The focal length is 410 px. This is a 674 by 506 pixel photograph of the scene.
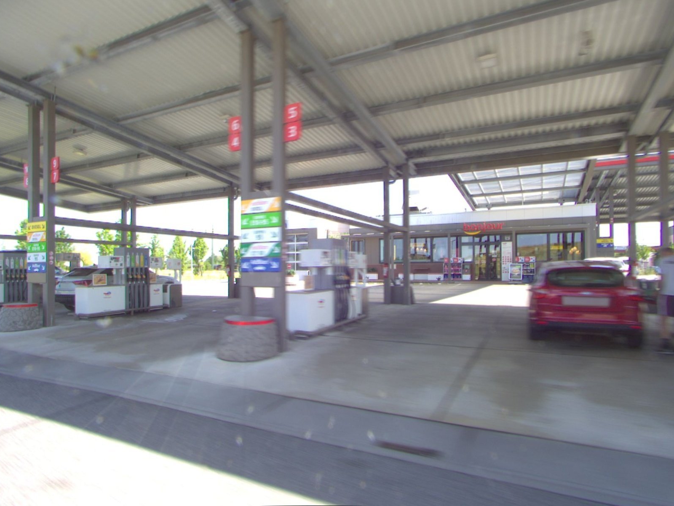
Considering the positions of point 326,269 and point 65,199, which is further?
point 65,199

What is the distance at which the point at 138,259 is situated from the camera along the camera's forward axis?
1265cm

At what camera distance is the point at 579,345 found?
7665 millimetres

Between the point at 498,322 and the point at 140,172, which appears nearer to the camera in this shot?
the point at 498,322

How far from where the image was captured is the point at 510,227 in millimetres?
26530

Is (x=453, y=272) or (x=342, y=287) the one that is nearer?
(x=342, y=287)

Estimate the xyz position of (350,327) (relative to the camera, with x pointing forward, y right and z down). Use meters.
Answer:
(9.85, 0.31, 1.70)

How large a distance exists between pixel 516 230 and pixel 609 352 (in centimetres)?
1903

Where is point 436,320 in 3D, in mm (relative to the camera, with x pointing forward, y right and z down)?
(10900, 2576, 1686)

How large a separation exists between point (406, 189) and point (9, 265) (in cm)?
1532

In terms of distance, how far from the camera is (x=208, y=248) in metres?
51.4

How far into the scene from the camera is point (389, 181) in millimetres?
14873

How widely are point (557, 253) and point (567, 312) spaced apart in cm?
2862

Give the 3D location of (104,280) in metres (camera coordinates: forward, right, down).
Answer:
(11.85, -6.91, 0.77)

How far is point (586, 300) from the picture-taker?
7.25 m

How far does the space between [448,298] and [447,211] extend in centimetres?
1180

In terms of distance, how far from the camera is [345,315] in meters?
9.84

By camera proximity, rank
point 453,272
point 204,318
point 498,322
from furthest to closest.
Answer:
1. point 453,272
2. point 204,318
3. point 498,322

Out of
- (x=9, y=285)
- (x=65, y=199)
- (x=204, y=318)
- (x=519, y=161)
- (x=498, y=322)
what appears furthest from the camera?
(x=65, y=199)

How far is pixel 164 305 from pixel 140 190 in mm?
9538

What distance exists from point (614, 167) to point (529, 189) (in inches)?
174

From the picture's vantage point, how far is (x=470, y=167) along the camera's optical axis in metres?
14.9

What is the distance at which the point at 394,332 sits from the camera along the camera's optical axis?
9.27 metres
